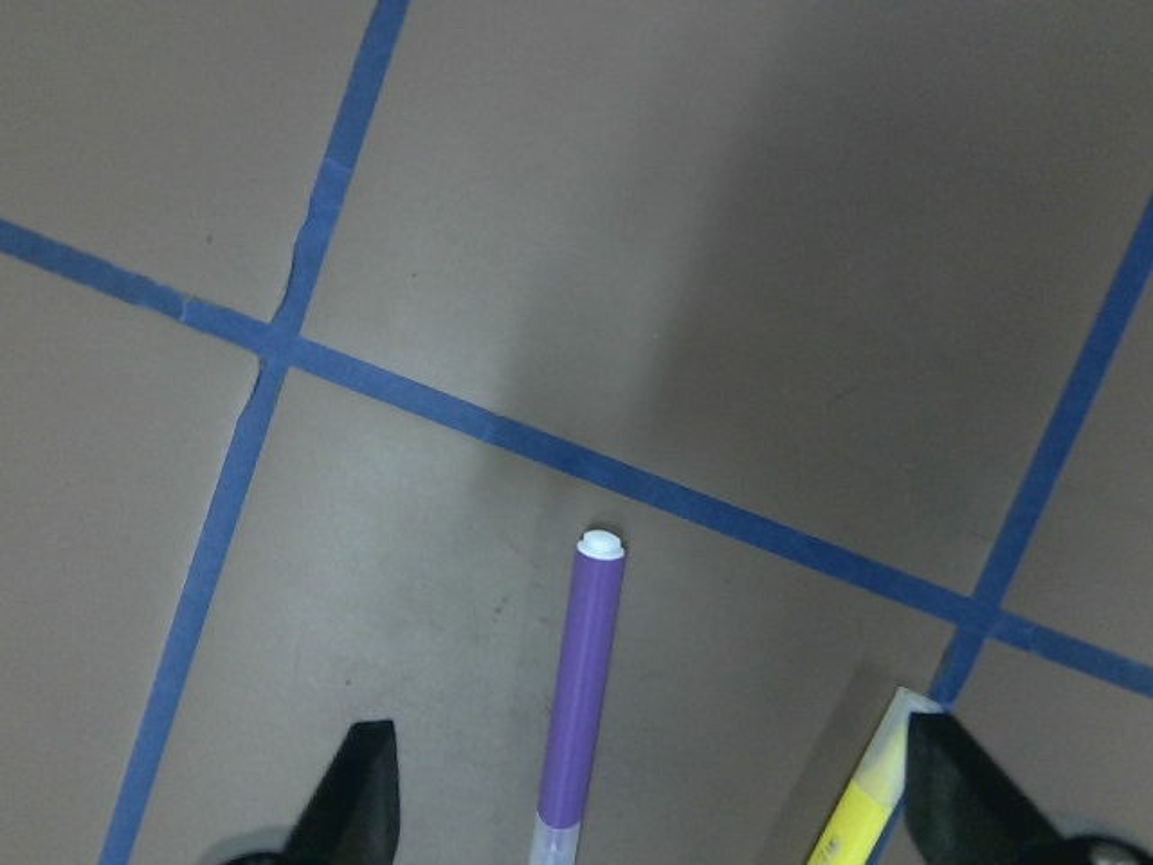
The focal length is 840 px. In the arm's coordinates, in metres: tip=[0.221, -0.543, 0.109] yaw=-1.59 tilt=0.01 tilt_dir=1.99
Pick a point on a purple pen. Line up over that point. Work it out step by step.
Purple pen: pixel (599, 566)
Going straight down, the gripper lands at: (626, 578)
Offset right in the picture ≈ -0.008 m
Offset up in the picture ≈ 0.005 m
Picture right, in the arm's axes = (cos(yaw), sin(yaw)) = (cos(-1.59), sin(-1.59)) = (-0.019, -1.000)
Picture up, in the arm's axes = (-sin(yaw), cos(yaw)) = (1.000, -0.019)
Move = offset right × picture right + offset up × picture up = -0.008 × (-0.019, -1.000) + 0.005 × (1.000, -0.019) = (0.005, 0.008) m
Goal = tip + move = (0.221, -0.543) + (0.005, 0.008) = (0.226, -0.535) m
Length of the move = √(0.005² + 0.008²) = 0.009 m
Lined up already (within 0.02 m)? 0.009 < 0.02, so yes
